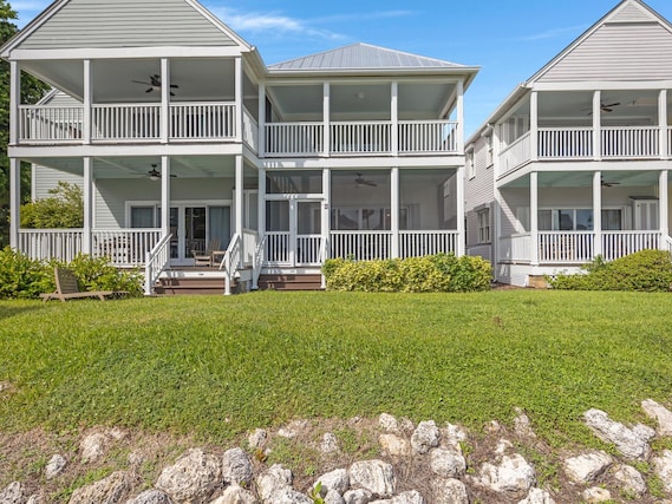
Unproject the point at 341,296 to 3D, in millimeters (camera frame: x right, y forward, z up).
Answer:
(137, 10116, -1011)

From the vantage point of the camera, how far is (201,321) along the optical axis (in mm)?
6417

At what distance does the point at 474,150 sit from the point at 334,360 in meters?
18.1

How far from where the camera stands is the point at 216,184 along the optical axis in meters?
15.2

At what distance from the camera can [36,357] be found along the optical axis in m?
5.19

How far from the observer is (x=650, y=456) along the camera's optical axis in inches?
158

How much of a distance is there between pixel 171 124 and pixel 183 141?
3.86ft

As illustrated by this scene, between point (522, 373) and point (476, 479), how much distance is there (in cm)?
140

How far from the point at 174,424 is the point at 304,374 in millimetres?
1327

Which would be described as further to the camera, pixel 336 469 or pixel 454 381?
pixel 454 381

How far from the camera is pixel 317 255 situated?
13.2 m

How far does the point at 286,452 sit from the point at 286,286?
29.6ft

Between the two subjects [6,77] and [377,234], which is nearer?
[377,234]

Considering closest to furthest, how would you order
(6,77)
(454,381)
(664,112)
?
(454,381) < (664,112) < (6,77)

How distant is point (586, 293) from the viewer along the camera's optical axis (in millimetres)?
10918

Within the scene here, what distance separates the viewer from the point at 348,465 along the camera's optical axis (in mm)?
3852

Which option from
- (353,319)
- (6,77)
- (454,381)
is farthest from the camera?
(6,77)

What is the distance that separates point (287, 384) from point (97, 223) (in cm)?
1351

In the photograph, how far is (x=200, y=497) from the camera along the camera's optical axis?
363cm

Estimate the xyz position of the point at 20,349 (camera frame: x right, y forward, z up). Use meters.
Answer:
(-3.74, 5.40, -1.16)

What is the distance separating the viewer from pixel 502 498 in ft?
12.0

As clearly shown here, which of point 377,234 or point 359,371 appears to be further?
point 377,234

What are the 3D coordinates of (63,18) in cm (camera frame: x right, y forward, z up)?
(-713, 1186, 611)
